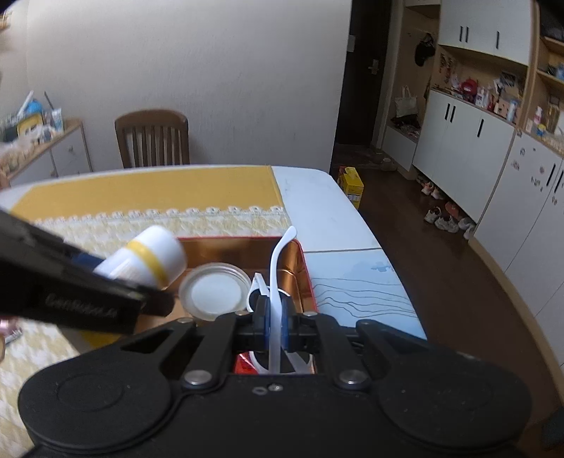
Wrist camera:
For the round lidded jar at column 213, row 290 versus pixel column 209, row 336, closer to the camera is pixel column 209, row 336.
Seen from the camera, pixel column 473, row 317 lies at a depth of 1115 millimeters.
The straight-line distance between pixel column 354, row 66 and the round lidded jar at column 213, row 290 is 2906 millimeters.
